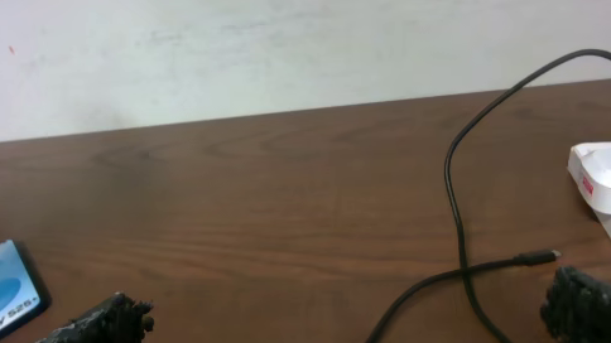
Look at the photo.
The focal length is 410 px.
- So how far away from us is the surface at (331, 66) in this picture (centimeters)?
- From the lens, the surface at (331, 66) is about 59.1 cm away.
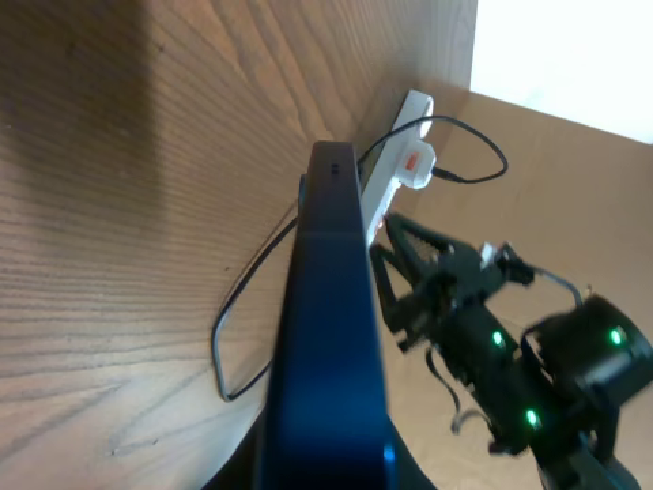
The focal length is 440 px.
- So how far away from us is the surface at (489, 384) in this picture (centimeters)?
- From the lens, the surface at (489, 384) is about 33.1 cm away.
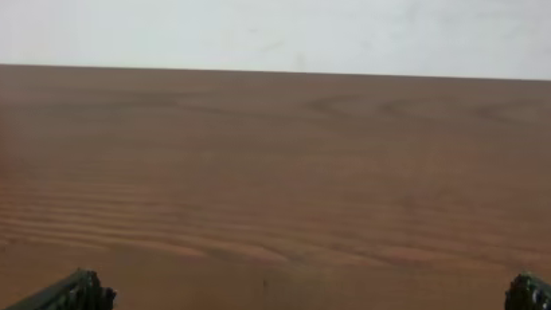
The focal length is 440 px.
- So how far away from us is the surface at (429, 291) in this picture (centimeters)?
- From the lens, the surface at (429, 291) is about 29.0 cm away.
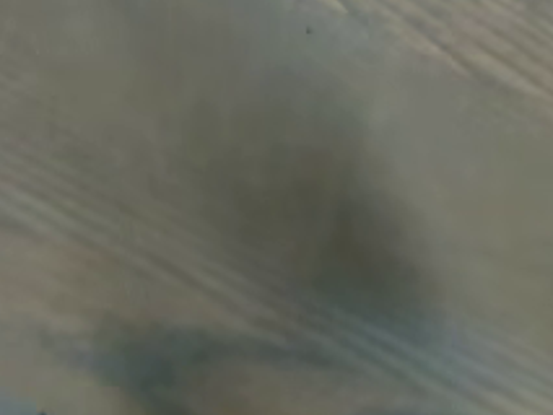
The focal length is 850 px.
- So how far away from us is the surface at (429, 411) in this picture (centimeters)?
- From the lens, the surface at (429, 411) is about 37.0 cm away.
